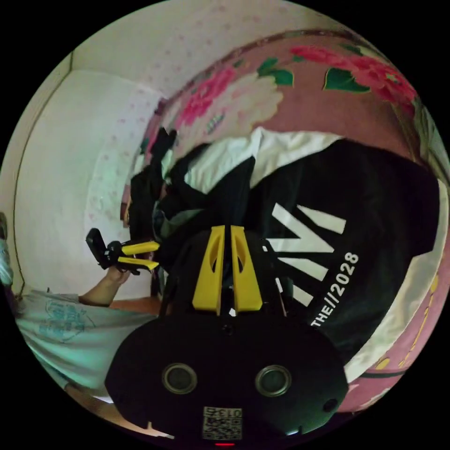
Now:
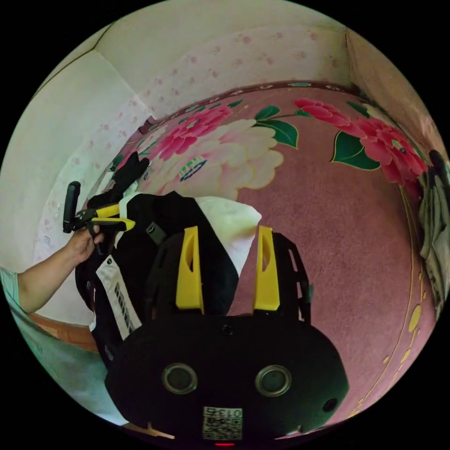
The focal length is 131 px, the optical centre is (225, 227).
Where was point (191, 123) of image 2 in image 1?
[203, 90]
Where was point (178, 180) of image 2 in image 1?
[206, 134]
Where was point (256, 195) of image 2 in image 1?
[264, 125]
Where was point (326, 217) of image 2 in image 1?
[320, 127]
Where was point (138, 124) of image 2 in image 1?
[152, 107]
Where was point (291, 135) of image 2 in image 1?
[288, 78]
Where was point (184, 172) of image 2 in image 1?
[209, 128]
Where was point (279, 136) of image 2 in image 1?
[278, 80]
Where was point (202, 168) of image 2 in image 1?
[222, 119]
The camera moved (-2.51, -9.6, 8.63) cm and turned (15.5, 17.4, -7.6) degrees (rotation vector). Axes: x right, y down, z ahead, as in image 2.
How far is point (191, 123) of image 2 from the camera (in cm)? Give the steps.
Match in image 1: (203, 90)
Lens distortion: too large to triangulate
Depth by eye ≈ 63.8 cm
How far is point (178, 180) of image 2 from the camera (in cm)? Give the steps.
Match in image 1: (206, 134)
Lens distortion: too large to triangulate
Depth by eye ≈ 37.7 cm
